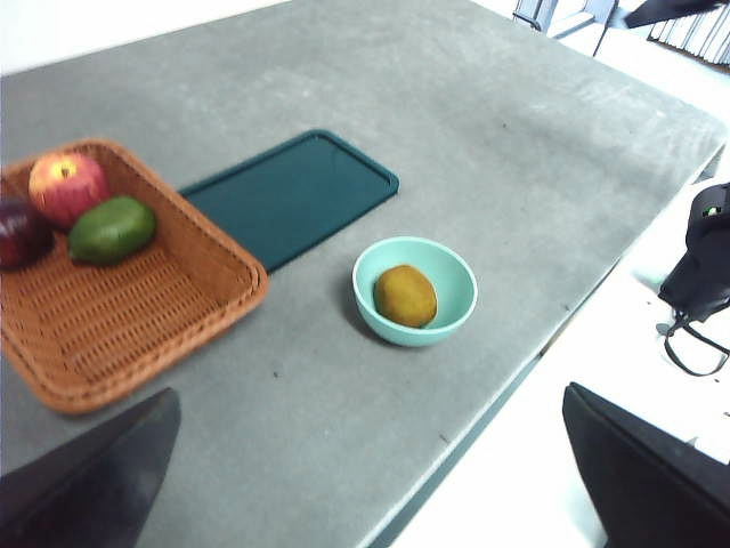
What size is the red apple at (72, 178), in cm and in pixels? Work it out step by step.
True span ≈ 6.9 cm
Opposite edges: (36, 207), (96, 161)
Span in pixels = √((96 - 36)² + (207 - 161)²) = 76 px
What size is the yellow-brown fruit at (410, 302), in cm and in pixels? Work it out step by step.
True span ≈ 6.6 cm
Opposite edges: (382, 274), (429, 321)
Span in pixels = √((429 - 382)² + (321 - 274)²) = 66 px
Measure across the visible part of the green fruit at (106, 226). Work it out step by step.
True span ≈ 5.5 cm
Opposite edges: (94, 207), (127, 257)
Span in pixels = √((127 - 94)² + (257 - 207)²) = 60 px
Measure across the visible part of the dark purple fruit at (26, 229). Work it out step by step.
True span ≈ 5.8 cm
Opposite edges: (26, 201), (26, 264)
Span in pixels = 264 - 201 = 63 px
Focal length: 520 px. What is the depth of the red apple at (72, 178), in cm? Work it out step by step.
Distance = focal length × true span / span in pixels = 520 × 6.9 / 76 = 47.2 cm
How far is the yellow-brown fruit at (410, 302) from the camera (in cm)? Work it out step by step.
Distance = focal length × true span / span in pixels = 520 × 6.6 / 66 = 52.0 cm
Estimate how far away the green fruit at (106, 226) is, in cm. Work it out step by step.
Distance = focal length × true span / span in pixels = 520 × 5.5 / 60 = 47.7 cm
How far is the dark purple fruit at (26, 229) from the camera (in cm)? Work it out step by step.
Distance = focal length × true span / span in pixels = 520 × 5.8 / 63 = 47.9 cm
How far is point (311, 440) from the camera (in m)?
0.432
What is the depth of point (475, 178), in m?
0.708
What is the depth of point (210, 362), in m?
0.468
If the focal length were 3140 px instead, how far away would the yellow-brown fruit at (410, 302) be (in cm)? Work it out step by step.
Distance = focal length × true span / span in pixels = 3140 × 6.6 / 66 = 314.0 cm
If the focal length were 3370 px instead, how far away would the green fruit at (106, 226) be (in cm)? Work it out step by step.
Distance = focal length × true span / span in pixels = 3370 × 5.5 / 60 = 308.9 cm
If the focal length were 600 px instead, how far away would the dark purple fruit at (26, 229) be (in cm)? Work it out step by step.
Distance = focal length × true span / span in pixels = 600 × 5.8 / 63 = 55.2 cm
